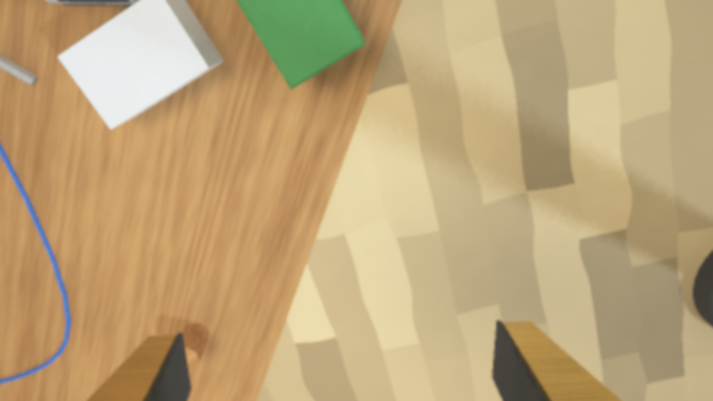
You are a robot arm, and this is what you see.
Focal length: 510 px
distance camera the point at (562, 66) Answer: 323 mm.
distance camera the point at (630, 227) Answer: 362 mm.
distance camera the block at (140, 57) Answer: 277 mm.
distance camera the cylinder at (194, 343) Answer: 362 mm.
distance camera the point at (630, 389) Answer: 411 mm.
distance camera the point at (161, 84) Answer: 283 mm.
